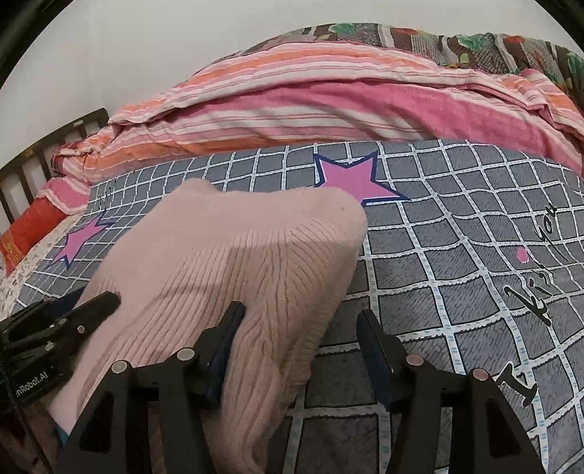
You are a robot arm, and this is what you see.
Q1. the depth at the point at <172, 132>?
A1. About 39 centimeters

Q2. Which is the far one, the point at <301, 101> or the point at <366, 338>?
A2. The point at <301, 101>

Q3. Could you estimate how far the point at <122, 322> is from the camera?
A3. About 11 centimeters

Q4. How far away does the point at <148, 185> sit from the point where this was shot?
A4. About 37 centimeters

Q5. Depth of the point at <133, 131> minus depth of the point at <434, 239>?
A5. About 26 centimeters

